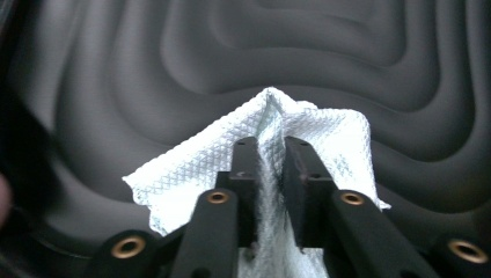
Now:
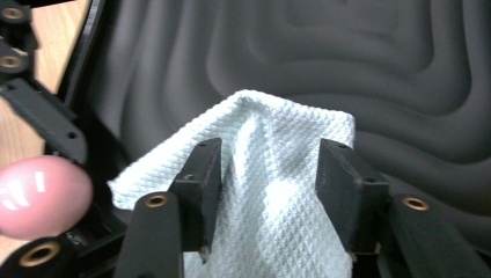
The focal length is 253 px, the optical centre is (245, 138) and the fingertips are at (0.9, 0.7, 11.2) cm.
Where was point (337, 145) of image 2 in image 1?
[299, 143]
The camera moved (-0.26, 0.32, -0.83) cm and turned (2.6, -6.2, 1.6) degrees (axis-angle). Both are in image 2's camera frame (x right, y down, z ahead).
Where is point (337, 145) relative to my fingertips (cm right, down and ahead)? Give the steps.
Same point in image 1: (299, 143)
Lens distortion: small
Corrected for the turn = (299, 143) rotated by (-2.6, 6.2, -1.6) degrees = (329, 153)
Shift in x = 329 - 337 = -8 px, too small to triangulate
Depth ≈ 9.5 cm
Right of the camera = (x - centre x) * depth / focal length = (337 - 245) * 9.5 / 253 = 3.5 cm
Down from the camera = (y - centre y) * depth / focal length = (145 - 138) * 9.5 / 253 = 0.3 cm
Offset = (right, down, depth) - fingertips = (3.5, 0.3, 9.5) - (0.9, 0.7, 11.2) = (2.6, -0.4, -1.7) cm
Is that point where the fingertips would close? maybe
